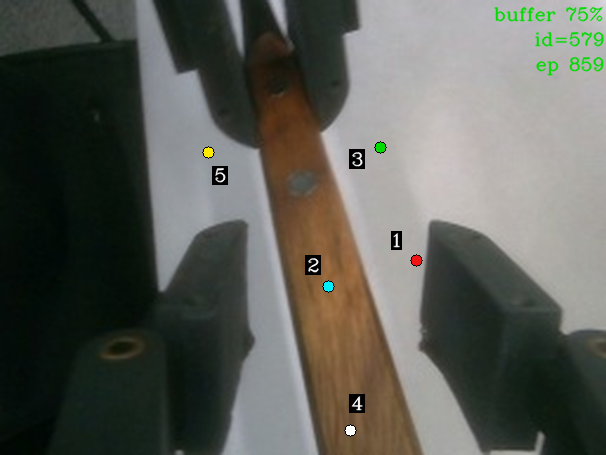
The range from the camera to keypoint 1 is 0.157 m.
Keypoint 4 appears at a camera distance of 0.080 m.
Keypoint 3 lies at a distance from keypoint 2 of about 0.091 m.
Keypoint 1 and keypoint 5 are 0.077 m apart.
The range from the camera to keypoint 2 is 0.091 m.
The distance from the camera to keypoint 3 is 0.171 m.
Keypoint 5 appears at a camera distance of 0.173 m.
